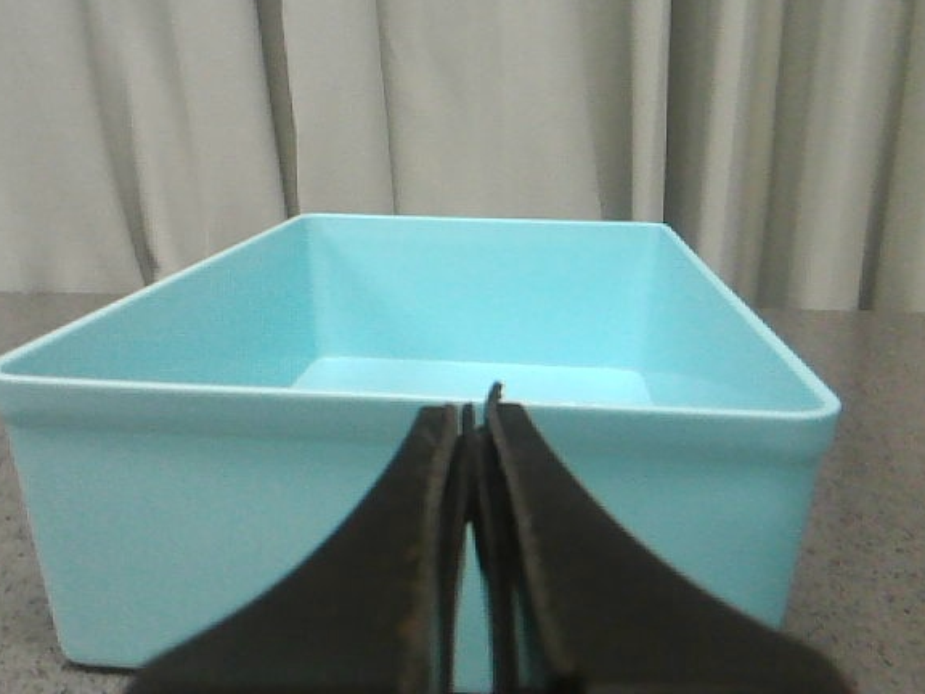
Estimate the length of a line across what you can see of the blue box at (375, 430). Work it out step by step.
Actual size ≈ 22.8 cm
Edges: (13, 454), (836, 400)
Size in the image = √((836 − 13)² + (454 − 400)²) = 825 px
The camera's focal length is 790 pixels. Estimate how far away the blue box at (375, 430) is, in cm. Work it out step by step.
Depth = focal length × actual size / size in the image = 790 × 22.8 / 825 = 21.8 cm
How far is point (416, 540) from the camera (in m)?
0.075
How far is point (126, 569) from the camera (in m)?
0.236
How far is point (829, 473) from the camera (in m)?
0.391
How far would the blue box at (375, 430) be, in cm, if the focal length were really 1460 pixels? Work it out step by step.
Depth = focal length × actual size / size in the image = 1460 × 22.8 / 825 = 40.3 cm
